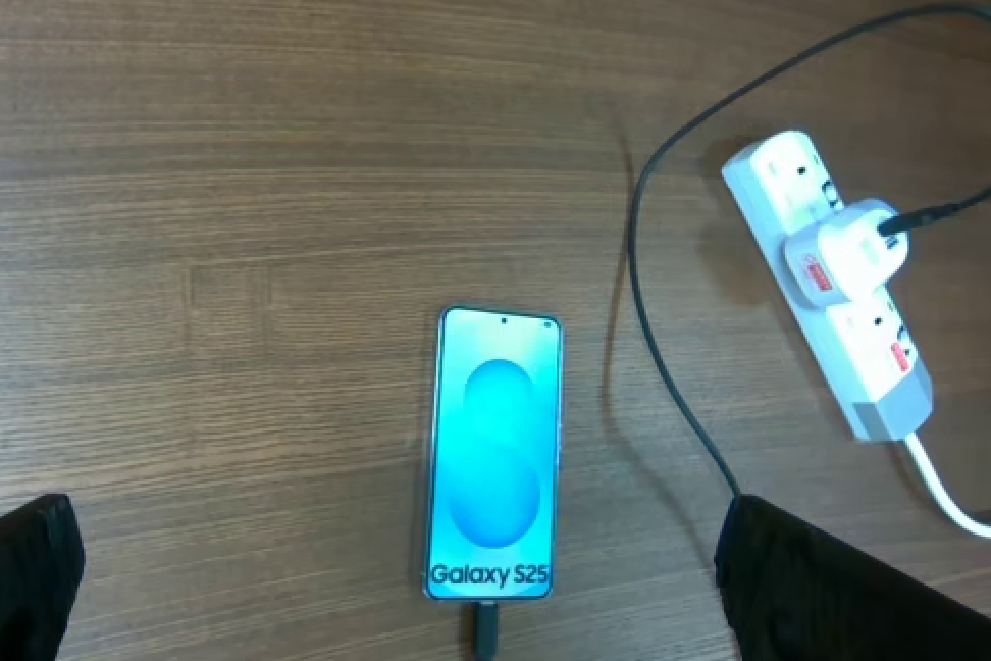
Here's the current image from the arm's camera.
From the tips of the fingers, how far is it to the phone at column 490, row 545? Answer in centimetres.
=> 25.8cm
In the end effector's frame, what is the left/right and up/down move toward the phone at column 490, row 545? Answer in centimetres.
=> right by 4.2cm, down by 18.7cm
